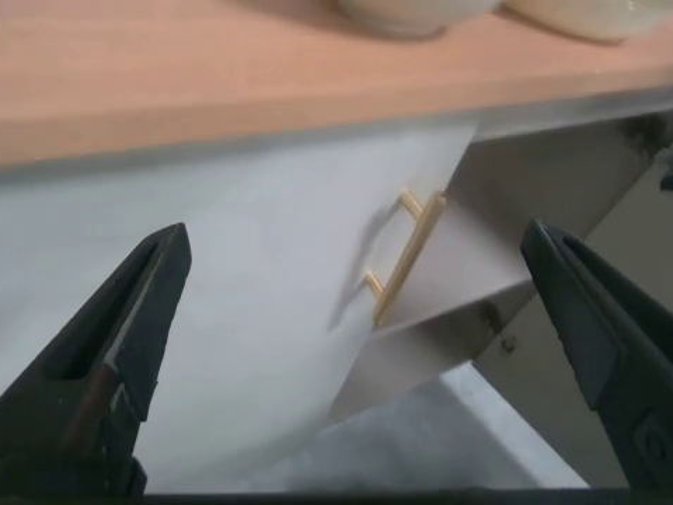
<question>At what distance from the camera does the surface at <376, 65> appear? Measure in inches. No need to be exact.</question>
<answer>~10 inches</answer>
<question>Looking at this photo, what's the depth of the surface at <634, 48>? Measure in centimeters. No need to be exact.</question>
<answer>~38 centimeters</answer>
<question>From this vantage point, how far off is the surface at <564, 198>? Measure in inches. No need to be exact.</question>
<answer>~27 inches</answer>
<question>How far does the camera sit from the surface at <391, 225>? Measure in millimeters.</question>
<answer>~395 millimeters</answer>
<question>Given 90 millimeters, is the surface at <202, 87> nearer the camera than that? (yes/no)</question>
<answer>no</answer>
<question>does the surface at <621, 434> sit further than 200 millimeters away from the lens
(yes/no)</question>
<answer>no</answer>
